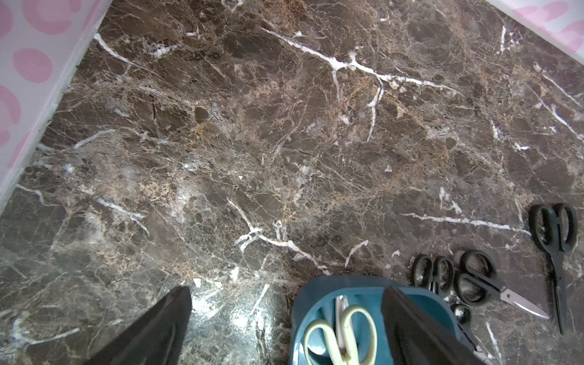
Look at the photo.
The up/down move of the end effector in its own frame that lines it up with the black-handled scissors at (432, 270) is 13 cm down.
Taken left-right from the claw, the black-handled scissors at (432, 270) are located 19 cm right.
